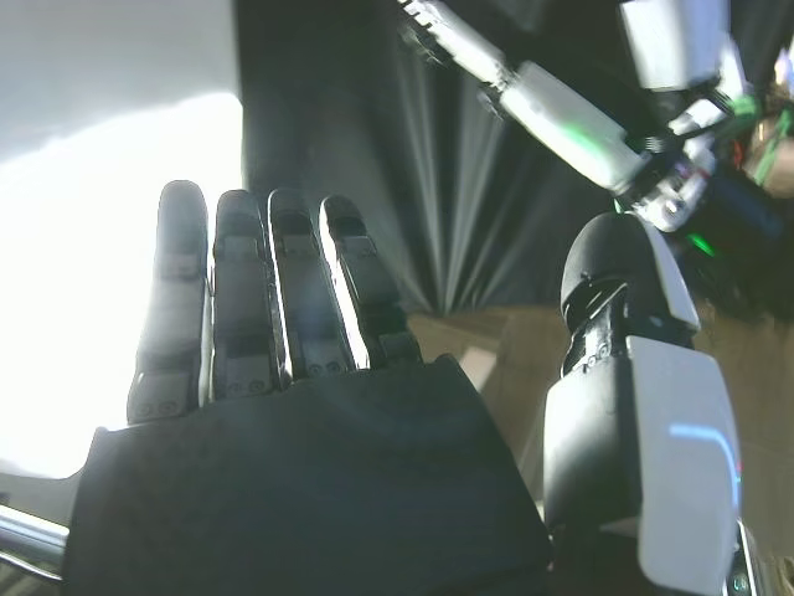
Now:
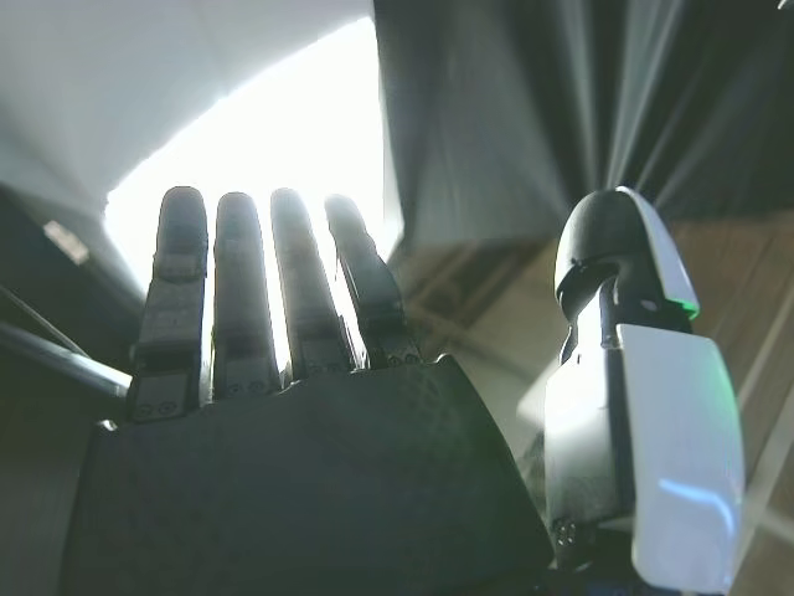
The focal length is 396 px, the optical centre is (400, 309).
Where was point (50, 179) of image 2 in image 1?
out of view
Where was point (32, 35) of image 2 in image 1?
out of view
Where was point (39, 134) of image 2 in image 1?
out of view
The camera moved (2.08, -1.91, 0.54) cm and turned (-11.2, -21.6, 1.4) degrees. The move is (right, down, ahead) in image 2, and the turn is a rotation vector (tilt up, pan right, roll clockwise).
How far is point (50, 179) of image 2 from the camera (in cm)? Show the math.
Match in image 1: out of view, so can't triangulate
Depth ≈ 46.4 cm
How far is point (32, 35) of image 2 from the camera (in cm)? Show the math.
Match in image 1: out of view, so can't triangulate
Depth ≈ 40.9 cm
